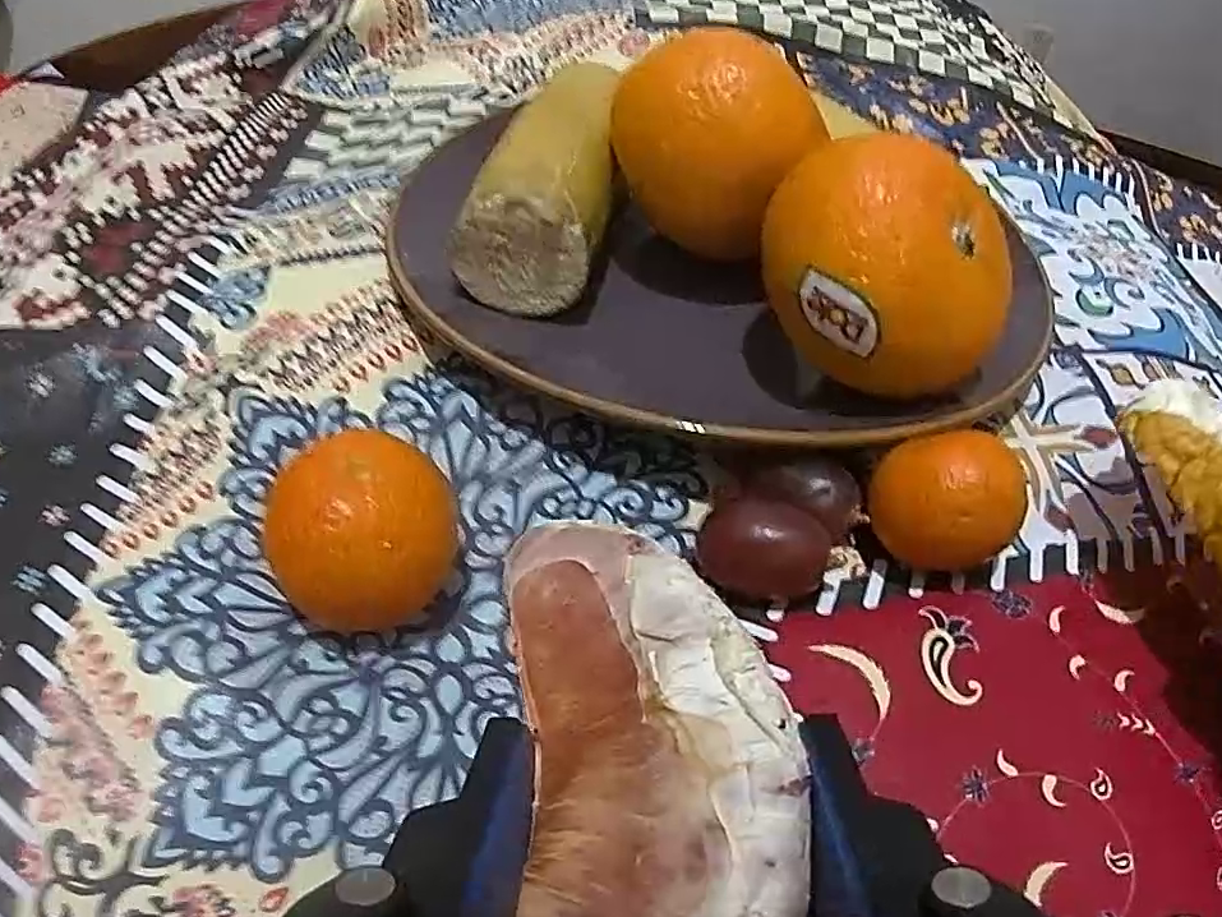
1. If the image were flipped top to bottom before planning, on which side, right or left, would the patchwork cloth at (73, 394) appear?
left
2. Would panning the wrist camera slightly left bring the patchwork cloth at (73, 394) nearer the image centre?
yes
